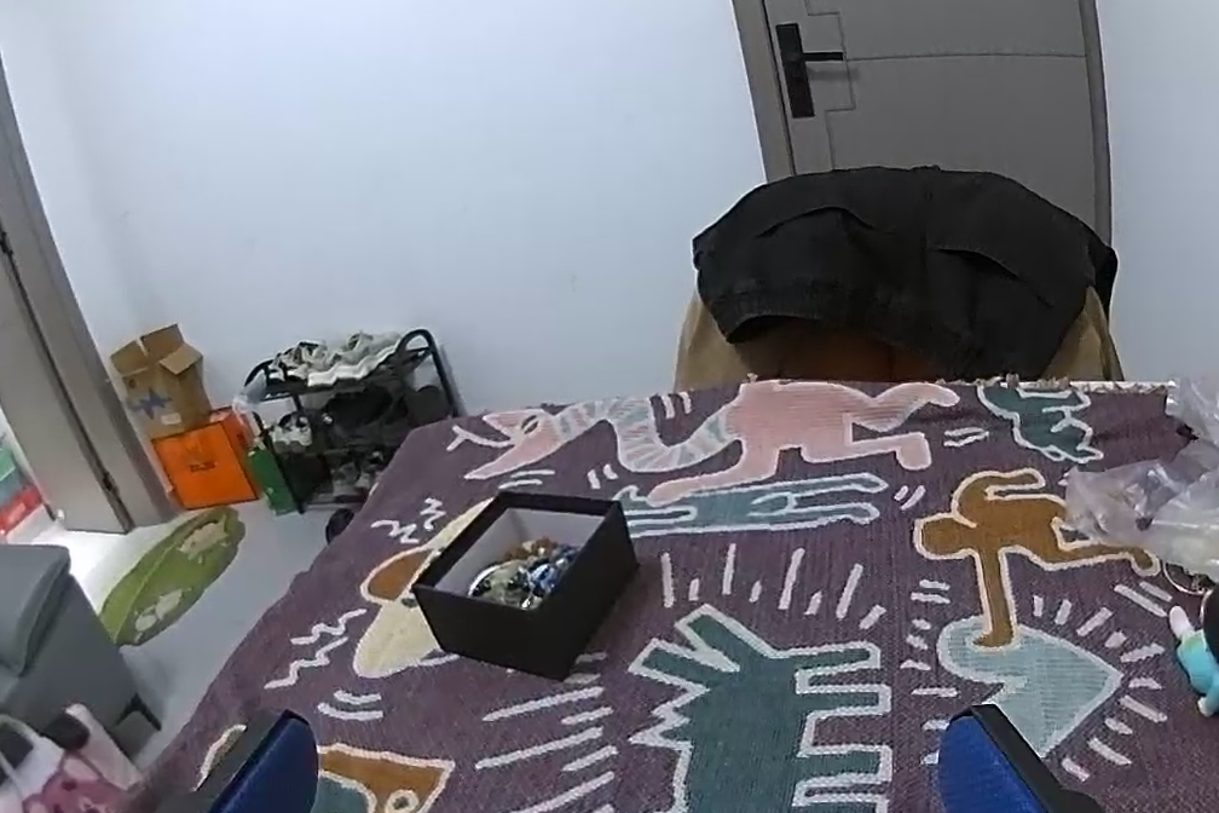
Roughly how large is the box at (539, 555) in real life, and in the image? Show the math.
Physical size ~ 13.4 cm
Edges: (472, 657), (578, 498)
Size in pixels = sqrt((578 - 472)**2 + (657 - 498)**2) = 191 px
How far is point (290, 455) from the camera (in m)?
2.273
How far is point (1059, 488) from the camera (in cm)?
49.8
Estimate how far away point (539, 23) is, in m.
1.568
